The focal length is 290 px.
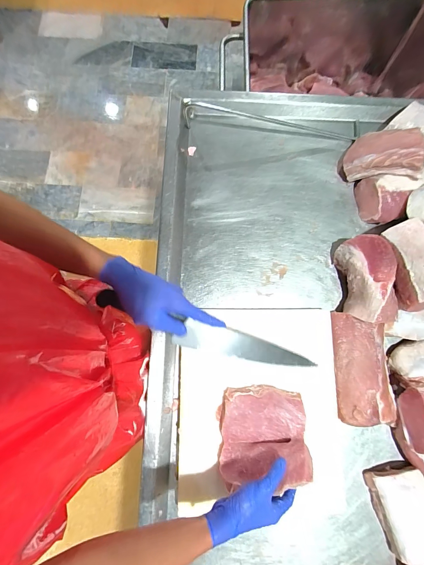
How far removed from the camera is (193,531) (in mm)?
379

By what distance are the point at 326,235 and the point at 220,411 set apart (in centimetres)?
43.6

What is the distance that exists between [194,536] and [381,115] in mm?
890

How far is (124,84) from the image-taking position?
1712 millimetres

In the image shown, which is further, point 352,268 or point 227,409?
point 352,268

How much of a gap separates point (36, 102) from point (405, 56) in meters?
1.889

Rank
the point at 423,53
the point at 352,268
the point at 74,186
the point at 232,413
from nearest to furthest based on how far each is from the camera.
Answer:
1. the point at 232,413
2. the point at 352,268
3. the point at 423,53
4. the point at 74,186

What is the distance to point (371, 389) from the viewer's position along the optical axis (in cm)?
54.3

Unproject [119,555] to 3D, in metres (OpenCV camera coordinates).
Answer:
(-0.109, 0.322, 0.332)

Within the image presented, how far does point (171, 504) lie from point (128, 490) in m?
0.849

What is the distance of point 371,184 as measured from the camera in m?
0.621

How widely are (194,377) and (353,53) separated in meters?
1.479

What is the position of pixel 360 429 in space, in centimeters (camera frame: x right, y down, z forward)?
(29.5, 29.3, 56.6)

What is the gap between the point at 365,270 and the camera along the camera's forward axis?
0.562 metres

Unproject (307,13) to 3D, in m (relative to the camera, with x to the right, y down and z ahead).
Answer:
(0.360, -1.013, 1.099)

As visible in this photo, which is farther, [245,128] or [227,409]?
[245,128]

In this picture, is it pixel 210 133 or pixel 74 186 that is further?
pixel 74 186

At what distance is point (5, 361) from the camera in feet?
0.705

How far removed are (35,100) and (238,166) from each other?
1.715 meters

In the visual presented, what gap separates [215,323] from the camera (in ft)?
1.472

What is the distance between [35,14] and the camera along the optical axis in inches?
68.50

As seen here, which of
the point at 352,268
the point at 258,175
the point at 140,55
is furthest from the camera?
the point at 140,55

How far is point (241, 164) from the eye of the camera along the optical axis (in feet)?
2.208
